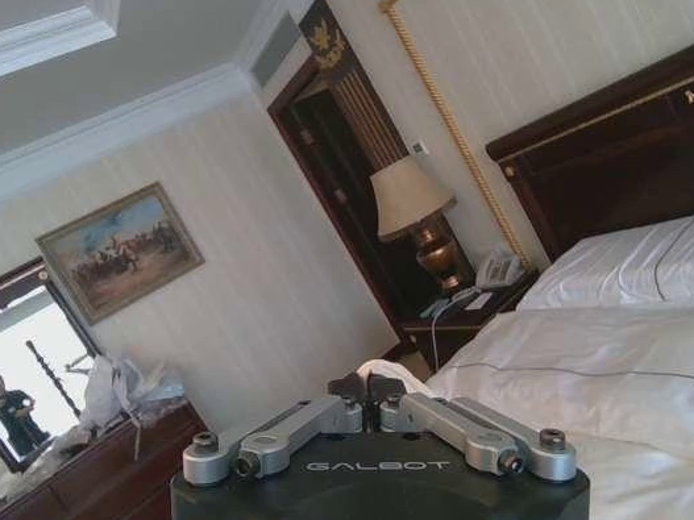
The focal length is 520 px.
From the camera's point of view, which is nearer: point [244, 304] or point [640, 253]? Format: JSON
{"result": "point [640, 253]"}
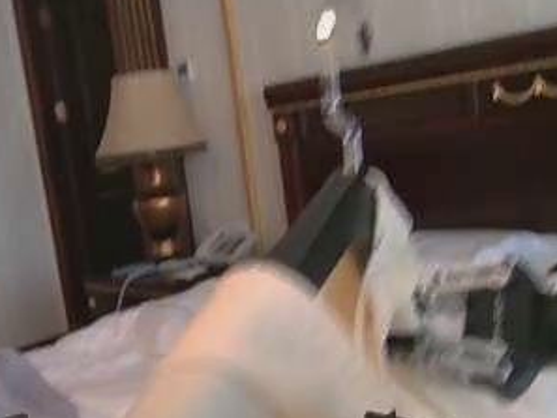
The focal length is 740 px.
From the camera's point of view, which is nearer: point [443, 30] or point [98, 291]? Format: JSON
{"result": "point [443, 30]"}
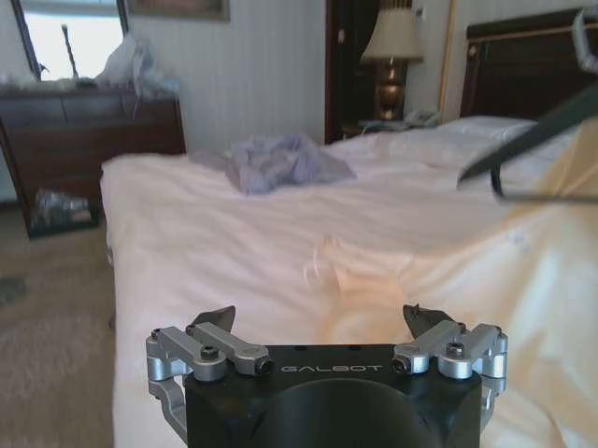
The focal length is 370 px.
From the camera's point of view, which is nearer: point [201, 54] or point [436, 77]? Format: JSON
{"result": "point [436, 77]"}
